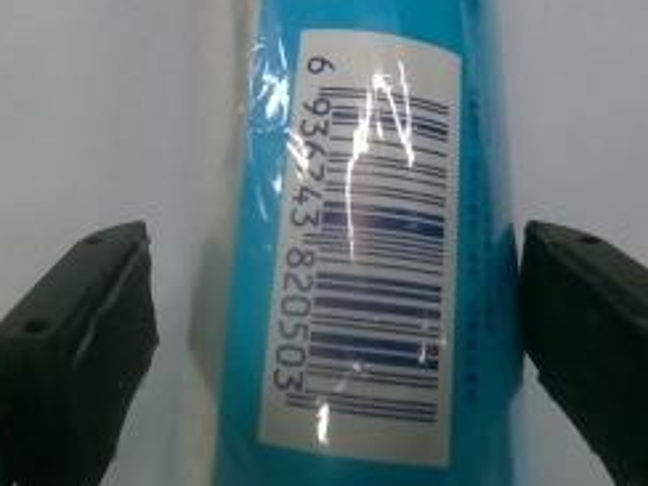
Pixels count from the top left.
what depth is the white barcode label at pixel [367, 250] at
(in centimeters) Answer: Depth: 7.7 cm.
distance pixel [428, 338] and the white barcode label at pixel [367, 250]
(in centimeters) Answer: They're about 1.4 cm apart.
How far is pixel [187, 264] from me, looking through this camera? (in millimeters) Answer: Close to 135 mm.
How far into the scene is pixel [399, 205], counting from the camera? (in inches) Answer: I'd estimate 3.1 in.
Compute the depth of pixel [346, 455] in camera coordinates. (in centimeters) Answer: Roughly 7.4 cm from the viewpoint.
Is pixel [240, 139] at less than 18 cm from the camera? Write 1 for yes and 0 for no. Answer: 1
